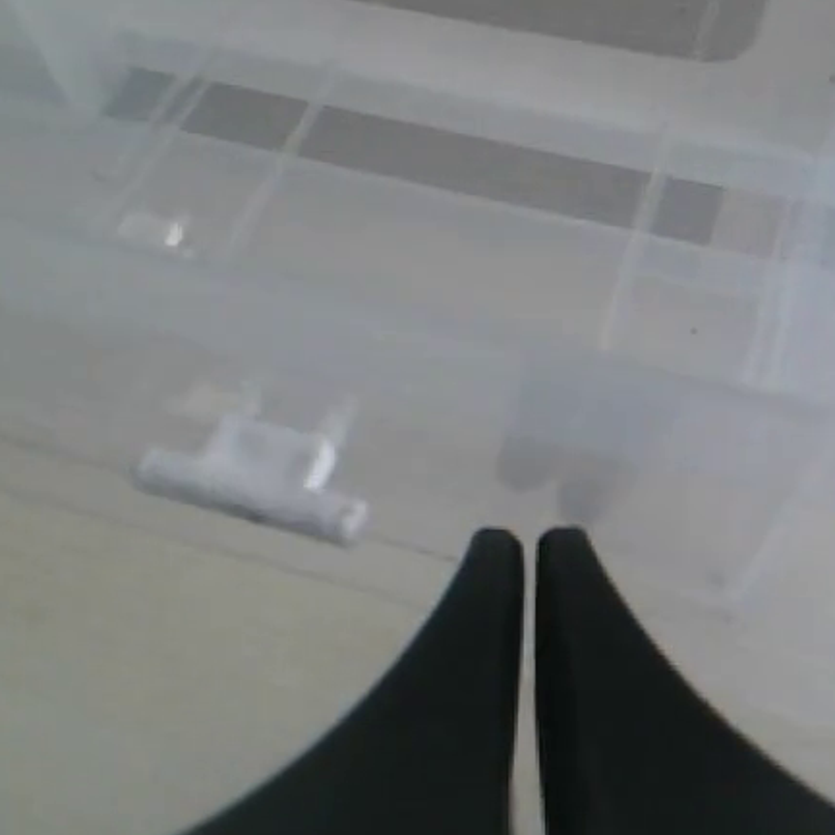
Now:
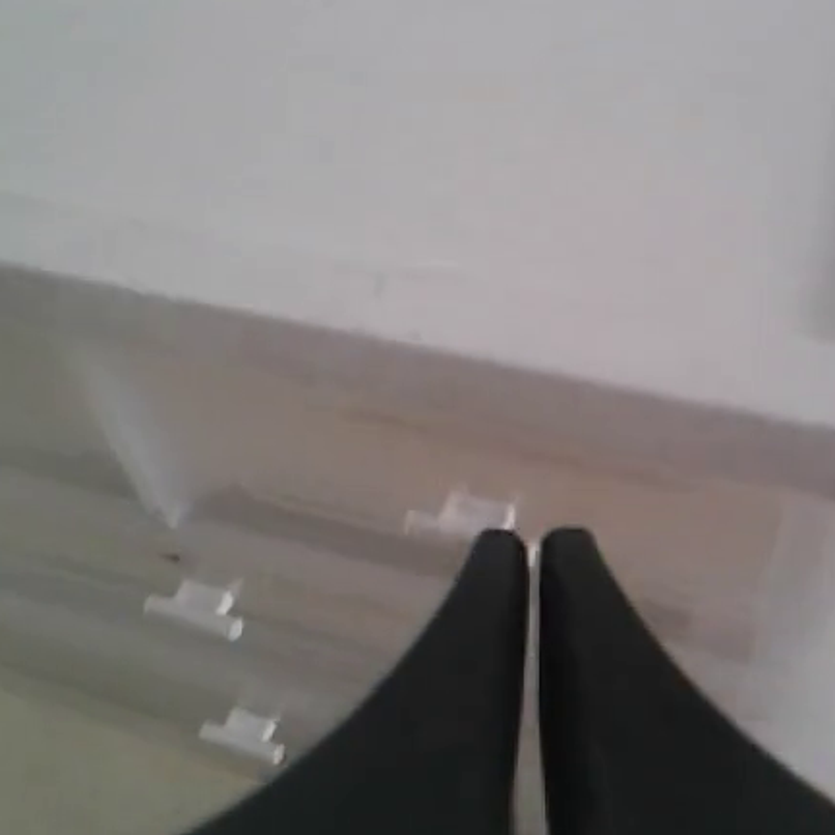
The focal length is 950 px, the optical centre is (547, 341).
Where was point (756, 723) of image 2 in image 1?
[803, 330]
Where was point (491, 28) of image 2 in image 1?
out of view
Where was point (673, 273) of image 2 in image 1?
out of view
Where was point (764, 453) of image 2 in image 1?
out of view
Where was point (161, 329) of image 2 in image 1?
out of view
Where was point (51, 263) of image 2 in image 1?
out of view
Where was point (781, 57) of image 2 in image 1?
out of view
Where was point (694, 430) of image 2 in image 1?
out of view
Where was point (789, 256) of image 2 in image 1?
out of view
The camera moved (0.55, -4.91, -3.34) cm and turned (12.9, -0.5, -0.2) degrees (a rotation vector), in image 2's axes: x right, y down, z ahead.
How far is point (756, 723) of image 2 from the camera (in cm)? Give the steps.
Match in image 1: (803, 330)
Lens distortion: small
Corrected for the turn = (803, 330) rotated by (-12.9, 0.5, 0.2) degrees = (818, 548)
Shift in y = 548 − 723 = -175 px
Pixels from centre = 548 − 341 = 207 px
Depth = (focal length × move down − pixels from centre × move ahead) / shift = (950 × (-4.91) − 207 × (-3.34)) / (-175) = (-4664.5 − (-691.38)) / (-175) = -3973.12 / (-175) = 22.7 cm
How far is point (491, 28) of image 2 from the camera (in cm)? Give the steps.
Match in image 1: out of view, so can't triangulate
Estimated depth ≈ 25.4 cm
